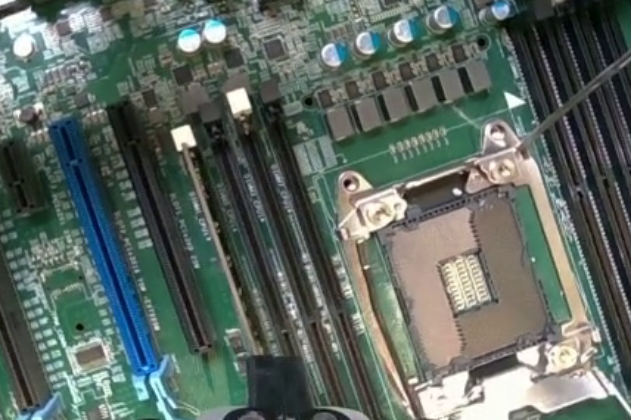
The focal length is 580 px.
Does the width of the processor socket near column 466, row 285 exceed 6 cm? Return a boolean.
true
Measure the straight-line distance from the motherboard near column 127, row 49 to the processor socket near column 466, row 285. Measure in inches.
5.8 in
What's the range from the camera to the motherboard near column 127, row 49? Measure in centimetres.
20.5 cm
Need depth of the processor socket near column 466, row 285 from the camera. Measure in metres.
0.208 m
